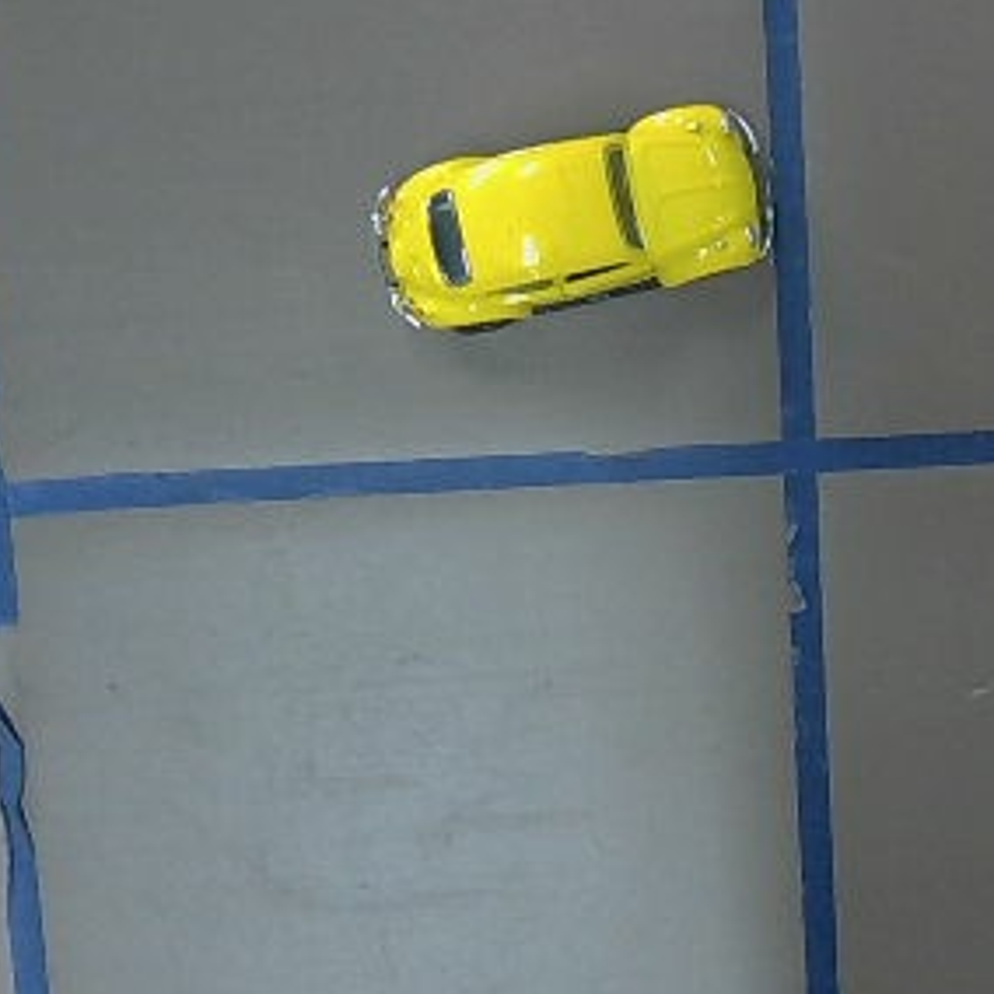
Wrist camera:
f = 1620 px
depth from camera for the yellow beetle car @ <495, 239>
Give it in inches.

~17.6 in

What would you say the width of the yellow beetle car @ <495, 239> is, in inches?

~1.7 in

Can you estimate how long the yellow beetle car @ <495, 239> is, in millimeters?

~113 mm

